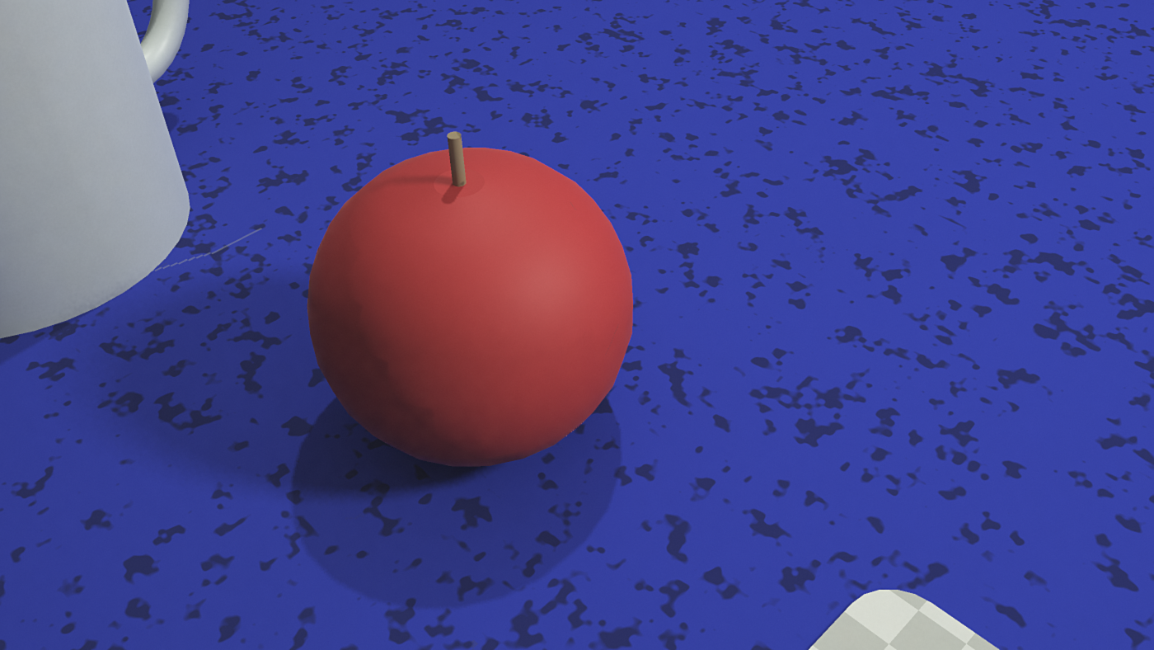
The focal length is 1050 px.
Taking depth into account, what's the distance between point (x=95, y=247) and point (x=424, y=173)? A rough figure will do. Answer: around 11 cm
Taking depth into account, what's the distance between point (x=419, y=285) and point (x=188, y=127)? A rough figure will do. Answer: around 18 cm
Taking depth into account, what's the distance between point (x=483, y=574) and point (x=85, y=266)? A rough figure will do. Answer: around 13 cm
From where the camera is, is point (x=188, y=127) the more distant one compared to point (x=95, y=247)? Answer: yes
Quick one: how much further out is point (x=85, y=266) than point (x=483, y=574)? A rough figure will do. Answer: around 5 cm
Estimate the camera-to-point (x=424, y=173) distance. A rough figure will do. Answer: around 20 cm
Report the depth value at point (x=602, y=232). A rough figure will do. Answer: around 20 cm
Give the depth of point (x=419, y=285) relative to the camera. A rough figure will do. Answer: around 18 cm
